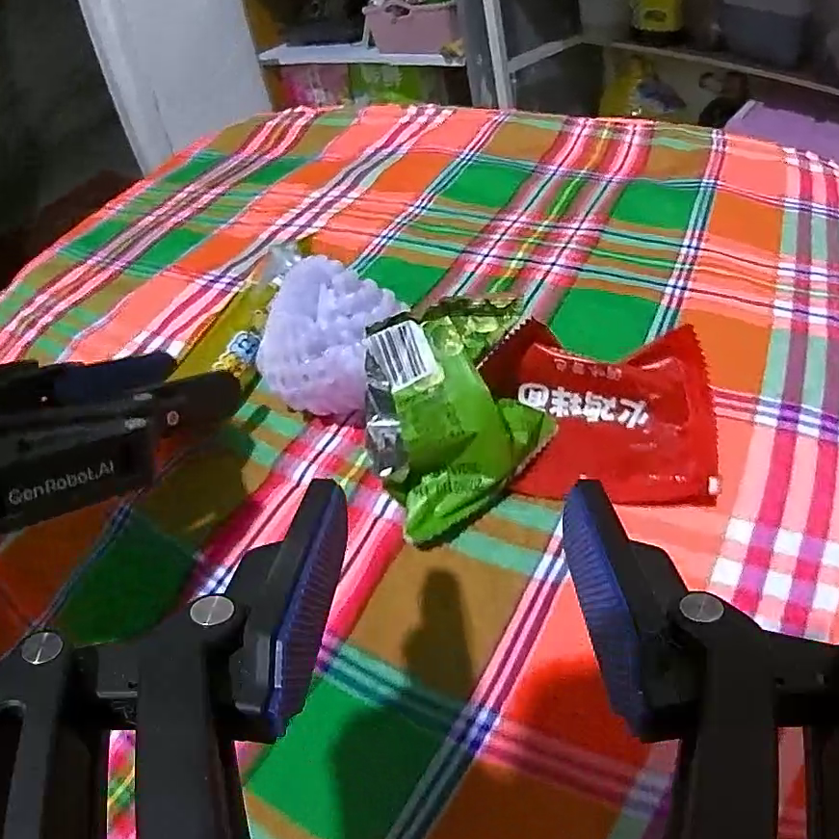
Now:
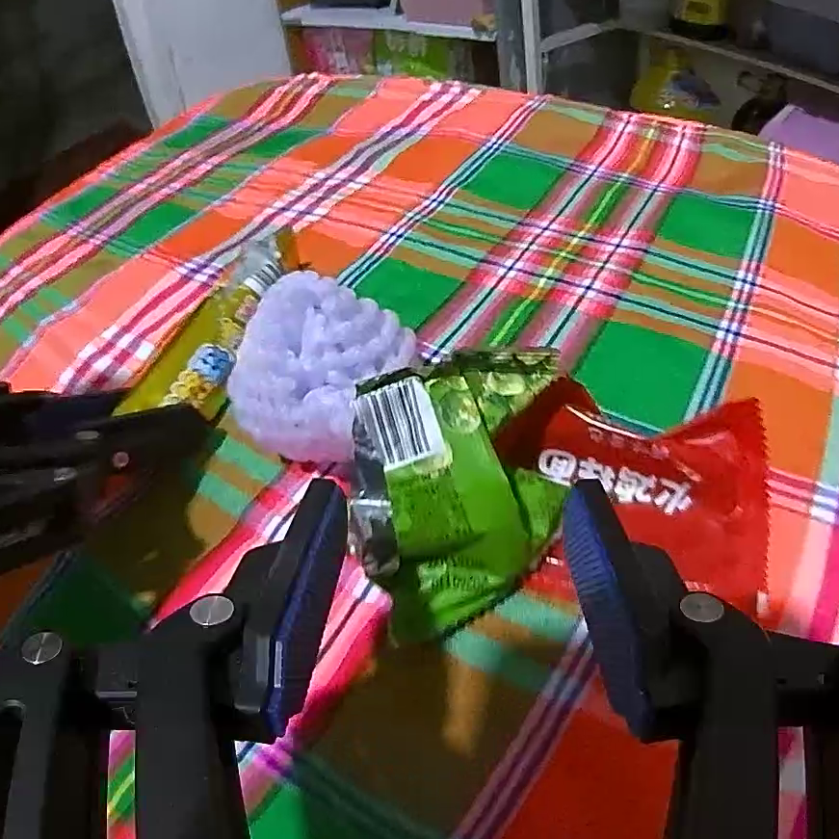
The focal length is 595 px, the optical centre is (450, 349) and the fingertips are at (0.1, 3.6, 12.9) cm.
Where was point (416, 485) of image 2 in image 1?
[418, 400]
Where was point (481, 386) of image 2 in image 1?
[463, 326]
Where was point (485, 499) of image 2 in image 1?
[472, 405]
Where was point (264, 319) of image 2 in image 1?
[285, 294]
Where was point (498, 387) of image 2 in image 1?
[477, 327]
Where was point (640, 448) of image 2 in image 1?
[598, 372]
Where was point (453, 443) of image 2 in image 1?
[444, 364]
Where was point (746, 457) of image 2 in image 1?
[691, 374]
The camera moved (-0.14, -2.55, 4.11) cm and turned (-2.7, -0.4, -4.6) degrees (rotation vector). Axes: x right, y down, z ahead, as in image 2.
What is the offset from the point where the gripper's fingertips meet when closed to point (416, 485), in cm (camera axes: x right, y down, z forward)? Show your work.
Same point in image 1: (418, 400)
Lens distortion: small
Without the rotation = (418, 400) rotated by (2.7, 0.4, 4.6) degrees = (419, 369)
Parallax in y = 369 - 485 = -116 px
Pixels from centre = 369 - 349 = 20 px
Depth = (focal length * move down - pixels from centre * move ahead) / parallax = (595 * (-2.55) - 20 * 4.11) / (-116) = (-1517.25 - 82.2) / (-116) = -1599.45 / (-116) = 13.8 cm
Right of the camera = (x - centre x) * depth / focal length = (416 - 450) * 13.8 / 595 = -0.8 cm
Down from the camera = (y - centre y) * depth / focal length = (485 - 349) * 13.8 / 595 = 3.2 cm
From the fingertips = (right, down, depth) - fingertips = (-0.8, 3.2, 13.8) - (0.1, 3.6, 12.9) = (-0.9, -0.4, 0.9) cm
Between the fingers? maybe
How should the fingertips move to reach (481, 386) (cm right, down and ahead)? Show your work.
Same point in image 1: (463, 326)
Lens distortion: small
Without the rotation = (463, 326) rotated by (2.7, 0.4, 4.6) degrees = (470, 299)
Parallax in y = 299 - 386 = -87 px
Pixels from centre = 299 - 349 = -50 px
Depth = (focal length * move down - pixels from centre * move ahead) / parallax = (595 * (-2.55) - (-50) * 4.11) / (-87) = (-1517.25 - (-205.5)) / (-87) = -1311.75 / (-87) = 15.1 cm
Right of the camera = (x - centre x) * depth / focal length = (481 - 450) * 15.1 / 595 = 0.8 cm
Down from the camera = (y - centre y) * depth / focal length = (386 - 349) * 15.1 / 595 = 0.9 cm
From the fingertips = (right, down, depth) - fingertips = (0.8, 0.9, 15.1) - (0.1, 3.6, 12.9) = (0.7, -2.7, 2.2) cm
Between the fingers? no
